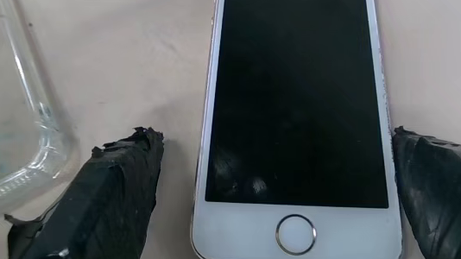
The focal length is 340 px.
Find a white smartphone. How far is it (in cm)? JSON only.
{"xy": [296, 192], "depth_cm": 9.5}
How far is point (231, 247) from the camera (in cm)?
9.0
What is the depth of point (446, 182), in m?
0.070
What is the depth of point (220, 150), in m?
0.101
